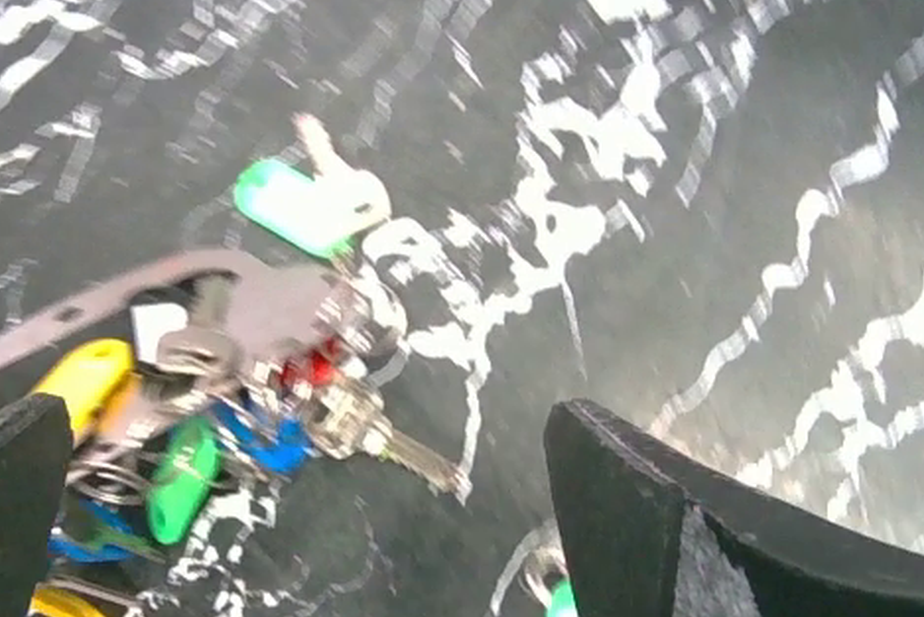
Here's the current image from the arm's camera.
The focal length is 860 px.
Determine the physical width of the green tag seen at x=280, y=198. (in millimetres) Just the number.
23

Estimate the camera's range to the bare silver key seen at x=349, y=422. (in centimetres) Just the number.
26.4

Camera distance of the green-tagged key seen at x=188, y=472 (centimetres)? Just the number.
26.1

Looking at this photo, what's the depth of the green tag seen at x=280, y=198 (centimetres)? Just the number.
29.6

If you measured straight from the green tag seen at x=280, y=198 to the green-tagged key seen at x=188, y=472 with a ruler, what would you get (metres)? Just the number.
0.098

